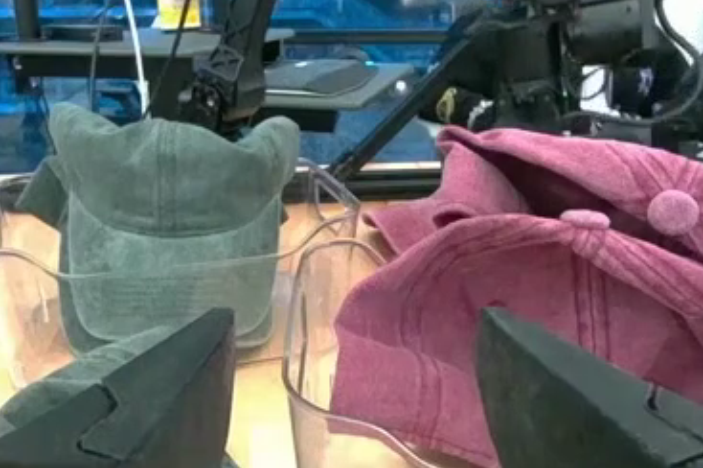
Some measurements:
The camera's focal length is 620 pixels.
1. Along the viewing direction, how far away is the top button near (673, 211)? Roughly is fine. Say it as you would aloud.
Twenty-four centimetres.
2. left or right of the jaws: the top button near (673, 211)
Right.
